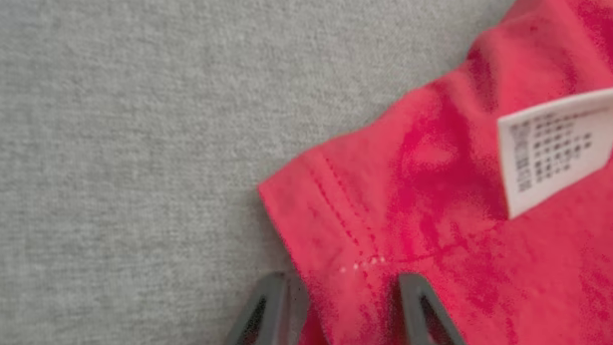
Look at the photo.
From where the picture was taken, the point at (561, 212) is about 0.123m away.
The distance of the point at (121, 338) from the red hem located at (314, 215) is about 0.045m.
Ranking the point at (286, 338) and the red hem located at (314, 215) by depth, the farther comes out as the red hem located at (314, 215).
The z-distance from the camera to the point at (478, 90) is 0.142m.
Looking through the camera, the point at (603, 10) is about 0.149m away.
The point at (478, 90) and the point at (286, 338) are 0.093m apart.
